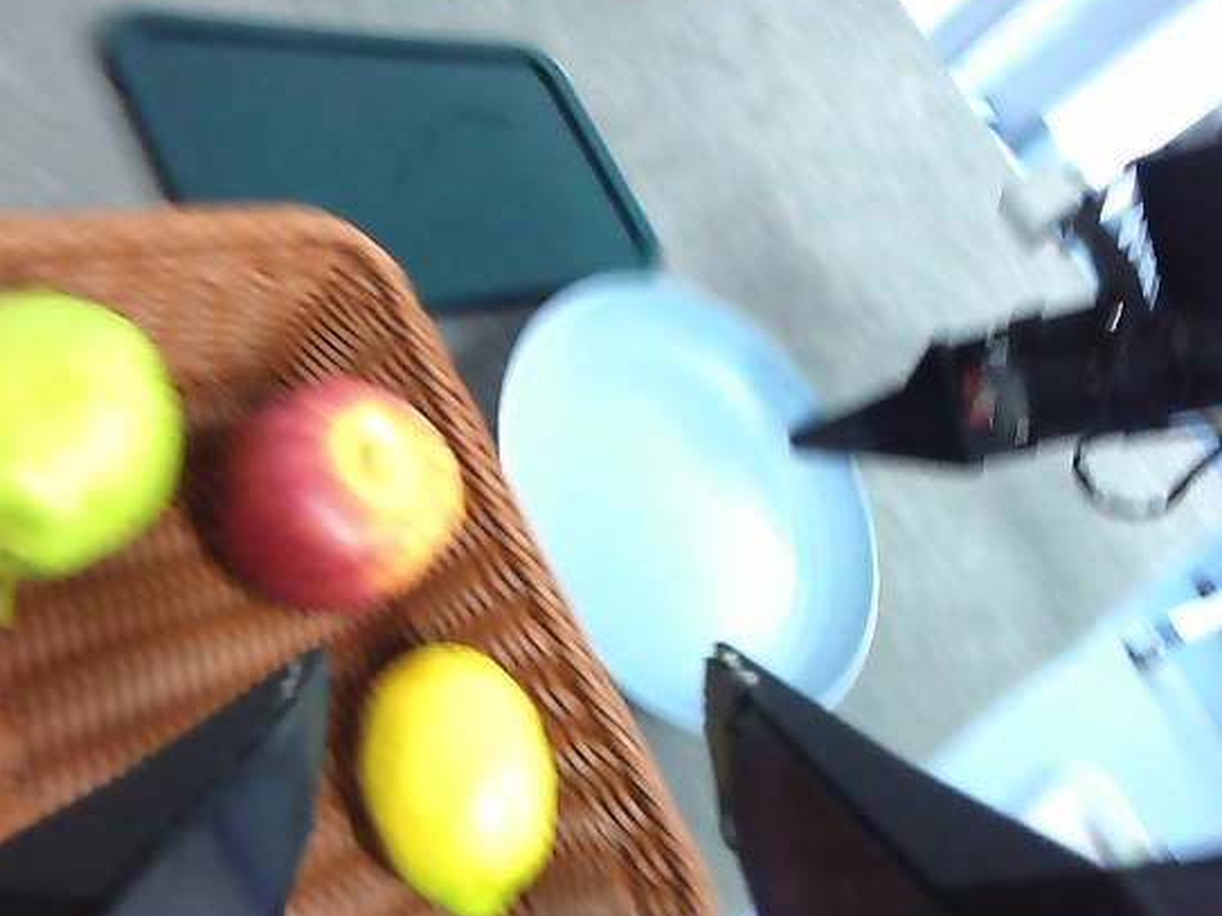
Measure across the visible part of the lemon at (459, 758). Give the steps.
Actual span ≈ 8.0 cm
Edges: (459, 644), (459, 914)
Apparent span = 914 - 644 = 270 px
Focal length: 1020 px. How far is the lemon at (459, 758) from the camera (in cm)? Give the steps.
Depth = focal length · actual span / apparent span = 1020 · 8.0 / 270 = 30.2 cm
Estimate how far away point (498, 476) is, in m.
0.356
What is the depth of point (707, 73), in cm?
71.8
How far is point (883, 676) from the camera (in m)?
0.518
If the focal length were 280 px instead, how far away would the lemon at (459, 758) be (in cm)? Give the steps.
Depth = focal length · actual span / apparent span = 280 · 8.0 / 270 = 8.3 cm
